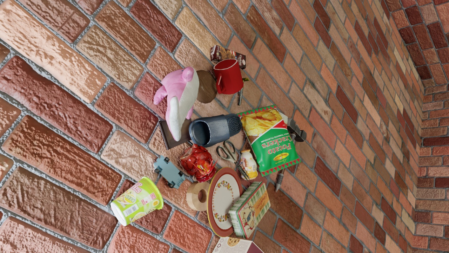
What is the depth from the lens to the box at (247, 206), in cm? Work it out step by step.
Edge pixels: (265, 185), (234, 231)
Actual span across the line of sight ≈ 20.0 cm
Apparent span = √((265 − 234)² + (231 − 185)²) = 55 px
Focal length ≈ 320 px
Depth = focal length × actual span / apparent span = 320 × 20.0 / 55 = 116.4 cm
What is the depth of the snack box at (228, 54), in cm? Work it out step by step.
Edge pixels: (210, 52), (245, 61)
Actual span across the line of sight ≈ 13.5 cm
Apparent span = √((245 − 210)² + (61 − 52)²) = 36 px
Depth = focal length × actual span / apparent span = 320 × 13.5 / 36 = 120.0 cm
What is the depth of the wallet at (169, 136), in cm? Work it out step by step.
Edge pixels: (158, 122), (191, 122)
Actual span across the line of sight ≈ 10.3 cm
Apparent span = 191 − 158 = 33 px
Depth = focal length × actual span / apparent span = 320 × 10.3 / 33 = 99.9 cm
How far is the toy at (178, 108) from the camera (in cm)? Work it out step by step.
Edge pixels: (195, 70), (168, 127)
Actual span across the line of sight ≈ 18.8 cm
Apparent span = √((195 − 168)² + (127 − 70)²) = 63 px
Depth = focal length × actual span / apparent span = 320 × 18.8 / 63 = 95.5 cm
